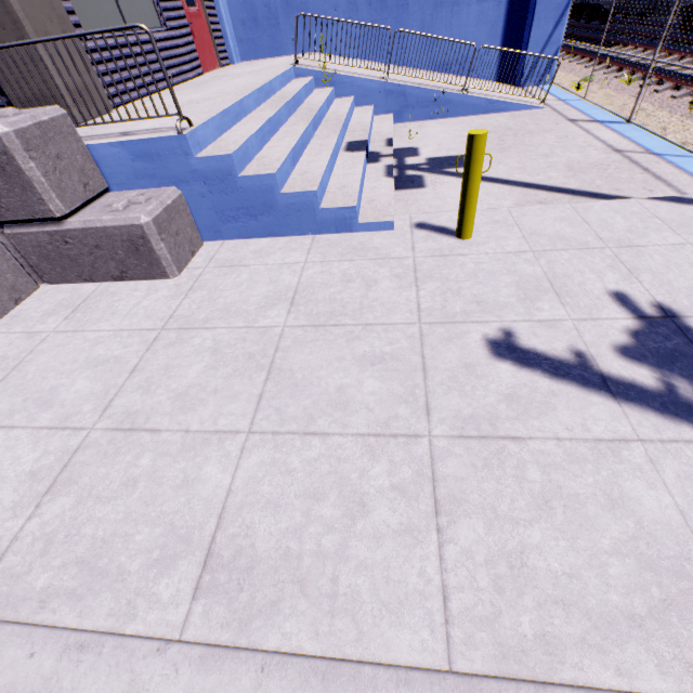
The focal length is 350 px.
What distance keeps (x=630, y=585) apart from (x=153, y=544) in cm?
270

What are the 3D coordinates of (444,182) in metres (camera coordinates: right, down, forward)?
(1.74, -2.91, 6.14)

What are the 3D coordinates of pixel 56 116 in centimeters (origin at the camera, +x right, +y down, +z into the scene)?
(-333, -264, 398)

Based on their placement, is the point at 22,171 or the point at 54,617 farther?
the point at 22,171

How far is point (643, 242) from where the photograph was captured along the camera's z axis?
3971mm

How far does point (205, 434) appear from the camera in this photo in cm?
272

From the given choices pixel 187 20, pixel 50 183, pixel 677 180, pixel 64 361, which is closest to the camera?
pixel 64 361

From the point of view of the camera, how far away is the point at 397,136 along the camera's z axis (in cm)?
855

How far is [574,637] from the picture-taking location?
1.66m

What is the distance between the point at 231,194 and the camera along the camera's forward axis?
469 centimetres

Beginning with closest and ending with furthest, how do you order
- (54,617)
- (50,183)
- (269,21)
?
(54,617)
(50,183)
(269,21)

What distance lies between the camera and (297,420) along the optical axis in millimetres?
2725

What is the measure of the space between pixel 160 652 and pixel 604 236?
549 centimetres

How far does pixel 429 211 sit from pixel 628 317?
10.3 feet

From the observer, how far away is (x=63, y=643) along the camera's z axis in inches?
72.4

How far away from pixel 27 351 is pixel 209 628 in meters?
3.63

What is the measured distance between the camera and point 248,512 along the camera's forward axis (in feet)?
7.38

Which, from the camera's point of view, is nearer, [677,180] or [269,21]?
[677,180]

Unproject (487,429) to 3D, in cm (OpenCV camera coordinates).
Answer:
(102, 60, 249)

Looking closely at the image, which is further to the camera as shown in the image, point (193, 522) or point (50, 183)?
point (50, 183)

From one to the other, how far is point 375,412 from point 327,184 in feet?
13.1

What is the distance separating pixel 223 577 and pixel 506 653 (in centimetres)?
151

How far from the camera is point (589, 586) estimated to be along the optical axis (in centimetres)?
179
